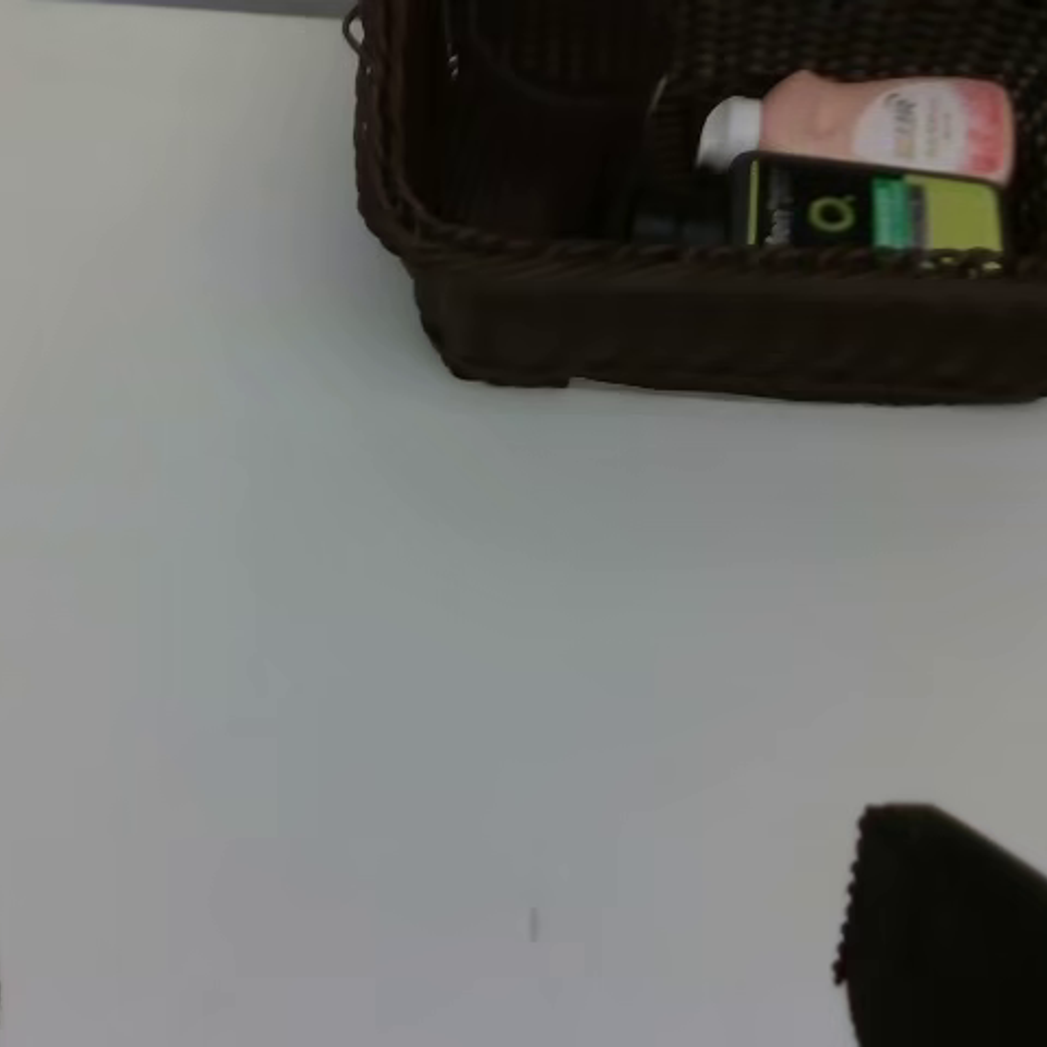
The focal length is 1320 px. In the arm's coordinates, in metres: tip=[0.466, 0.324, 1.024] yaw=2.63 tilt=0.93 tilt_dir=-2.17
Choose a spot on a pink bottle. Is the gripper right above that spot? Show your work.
Pink bottle: pixel (939, 125)
Spot straight below the gripper: below the image
Gap right in the image ≈ 0.223 m
Gap up in the image ≈ 0.327 m
Image right, in the arm's axes = (cos(yaw), sin(yaw)) = (cos(2.63), sin(2.63)) = (-0.872, 0.490)
Image up, in the arm's axes = (-sin(yaw), cos(yaw)) = (-0.490, -0.872)
Move = gap right × image right + gap up × image up = 0.223 × (-0.872, 0.490) + 0.327 × (-0.490, -0.872) = (-0.355, -0.176) m
Goal = tip + move = (0.466, 0.324) + (-0.355, -0.176) = (0.111, 0.148) m
Distance to move = √((-0.355)² + (-0.176)²) = 0.396 m
Lined up (within 0.02 m)? 0.396 ≥ 0.02, so no
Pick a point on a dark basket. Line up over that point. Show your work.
Dark basket: pixel (502, 129)
Spot straight below the gripper: below the image
Gap right in the image ≈ 0.067 m
Gap up in the image ≈ 0.329 m
Image right, in the arm's axes = (cos(yaw), sin(yaw)) = (cos(2.63), sin(2.63)) = (-0.872, 0.490)
Image up, in the arm's axes = (-sin(yaw), cos(yaw)) = (-0.490, -0.872)
Move = gap right × image right + gap up × image up = 0.067 × (-0.872, 0.490) + 0.329 × (-0.490, -0.872) = (-0.220, -0.254) m
Goal = tip + move = (0.466, 0.324) + (-0.220, -0.254) = (0.246, 0.070) m
Distance to move = √((-0.220)² + (-0.254)²) = 0.336 m
Lined up already (within 0.02 m)? 0.336 ≥ 0.02, so no
